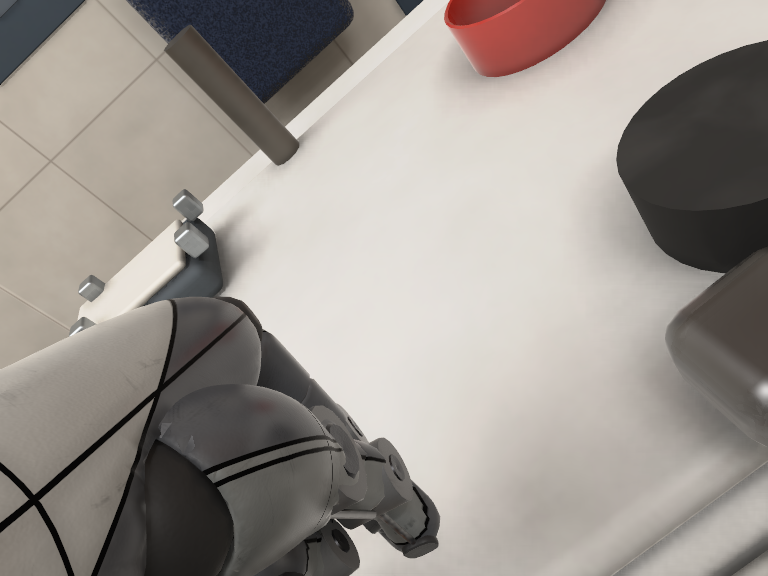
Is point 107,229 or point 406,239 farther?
point 107,229

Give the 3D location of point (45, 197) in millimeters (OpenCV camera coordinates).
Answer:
(-706, -189, 1274)

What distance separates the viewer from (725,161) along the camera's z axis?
0.683 feet

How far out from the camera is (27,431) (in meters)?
0.068

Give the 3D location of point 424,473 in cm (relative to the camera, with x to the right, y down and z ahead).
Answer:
(1.7, 7.6, 25.0)

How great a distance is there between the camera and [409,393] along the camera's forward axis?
0.926ft

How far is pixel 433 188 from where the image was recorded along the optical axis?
1.230 ft

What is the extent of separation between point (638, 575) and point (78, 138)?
1.313 metres

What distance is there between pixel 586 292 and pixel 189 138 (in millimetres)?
1203

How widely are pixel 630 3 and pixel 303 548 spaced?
36.5 cm

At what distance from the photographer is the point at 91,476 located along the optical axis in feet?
0.224

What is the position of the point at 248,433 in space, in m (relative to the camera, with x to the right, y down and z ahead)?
(-0.020, 0.021, 0.089)

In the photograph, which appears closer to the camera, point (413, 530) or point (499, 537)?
point (413, 530)

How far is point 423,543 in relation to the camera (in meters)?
0.171

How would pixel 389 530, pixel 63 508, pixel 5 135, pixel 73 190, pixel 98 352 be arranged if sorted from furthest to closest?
pixel 73 190
pixel 5 135
pixel 389 530
pixel 98 352
pixel 63 508

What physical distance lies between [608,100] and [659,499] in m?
0.215

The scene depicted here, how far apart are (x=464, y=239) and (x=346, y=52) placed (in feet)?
3.613

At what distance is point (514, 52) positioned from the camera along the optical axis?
0.387 metres

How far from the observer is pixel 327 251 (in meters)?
0.407

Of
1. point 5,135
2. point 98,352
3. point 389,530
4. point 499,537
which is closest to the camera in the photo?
point 98,352

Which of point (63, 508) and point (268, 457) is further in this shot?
point (268, 457)

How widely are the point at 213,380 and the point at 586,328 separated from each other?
0.588 feet

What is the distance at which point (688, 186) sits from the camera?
21.1 centimetres
